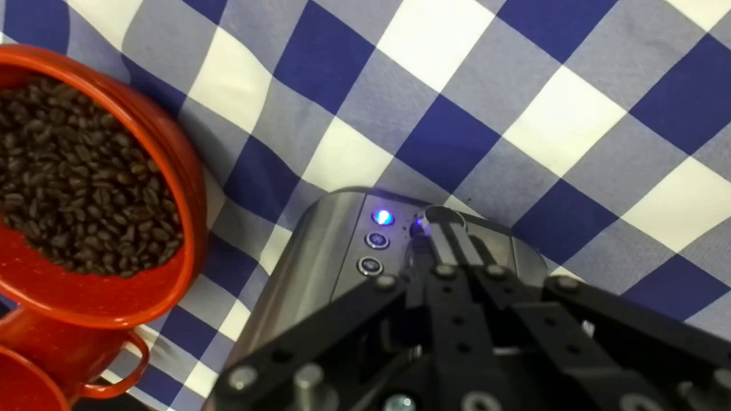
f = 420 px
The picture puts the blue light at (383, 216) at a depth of 22 cm.
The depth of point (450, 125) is 23 cm.
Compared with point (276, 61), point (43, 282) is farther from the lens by 4 cm.
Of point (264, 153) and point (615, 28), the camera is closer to point (615, 28).
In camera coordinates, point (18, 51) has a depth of 19 cm.
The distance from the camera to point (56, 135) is 24 cm.
